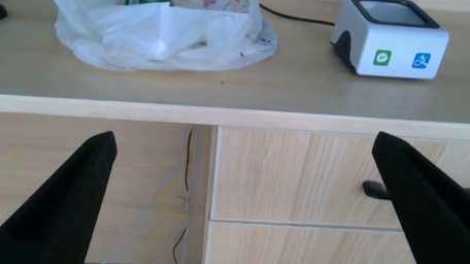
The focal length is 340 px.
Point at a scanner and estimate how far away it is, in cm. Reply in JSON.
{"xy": [391, 37], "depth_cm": 35.1}
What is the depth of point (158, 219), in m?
1.037
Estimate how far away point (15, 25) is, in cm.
44.4
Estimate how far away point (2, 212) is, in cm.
104.9
